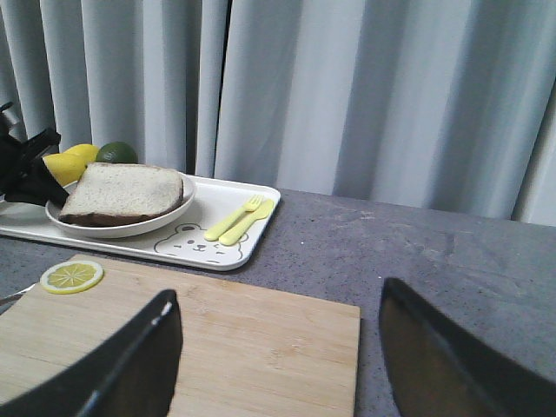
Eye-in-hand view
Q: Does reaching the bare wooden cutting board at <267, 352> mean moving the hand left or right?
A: With respect to the fingers, the bare wooden cutting board at <267, 352> is located on the left.
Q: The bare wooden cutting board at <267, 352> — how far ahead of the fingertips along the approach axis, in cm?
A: In the pointing direction, the distance still to close between the jaws and the bare wooden cutting board at <267, 352> is 20.4 centimetres.
